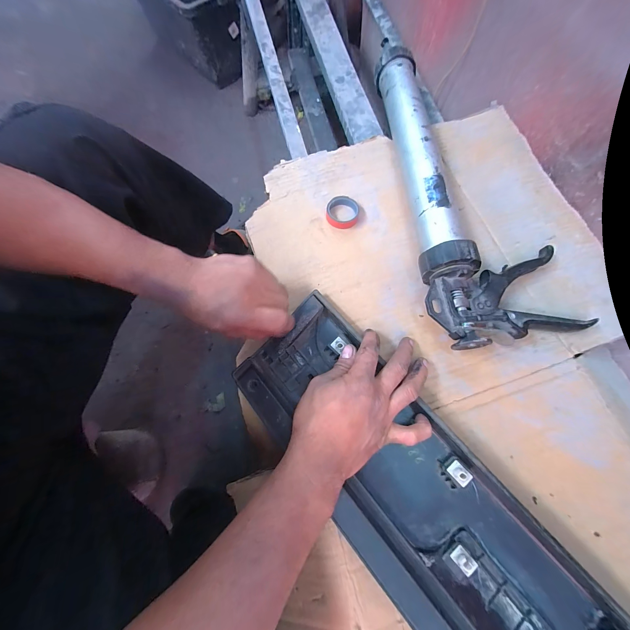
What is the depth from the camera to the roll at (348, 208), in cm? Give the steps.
Edge pixels: (325, 212), (360, 212)
Physical size across the view ≈ 4.9 cm
Size in pixels = 360 - 325 = 35 px
Focal length ≈ 270 px
Distance = focal length · physical size / size in pixels = 270 · 4.9 / 35 = 37.8 cm
